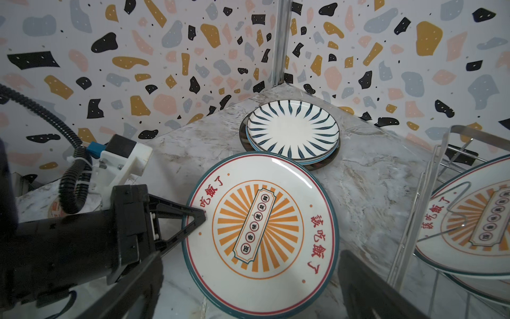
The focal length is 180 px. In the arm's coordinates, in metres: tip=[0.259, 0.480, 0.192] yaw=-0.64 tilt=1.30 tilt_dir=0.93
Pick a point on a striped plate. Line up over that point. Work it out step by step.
Striped plate: pixel (293, 129)
Going straight down, the gripper lands at: (251, 313)
Gap right in the picture ≈ 0.101 m
Gap up in the picture ≈ 0.308 m
Picture right, in the arm's axes = (cos(yaw), sin(yaw)) = (cos(-0.64), sin(-0.64)) = (0.802, -0.597)
Picture up, in the arm's axes = (-sin(yaw), cos(yaw)) = (0.597, 0.802)
Move = gap right × picture right + gap up × picture up = 0.101 × (0.802, -0.597) + 0.308 × (0.597, 0.802) = (0.265, 0.187) m
Target = tip + move = (0.259, 0.480) + (0.265, 0.187) = (0.524, 0.667) m
Distance to move = √(0.265² + 0.187²) = 0.324 m
Lined up before the move (within 0.02 m)? 0.324 ≥ 0.02, so no
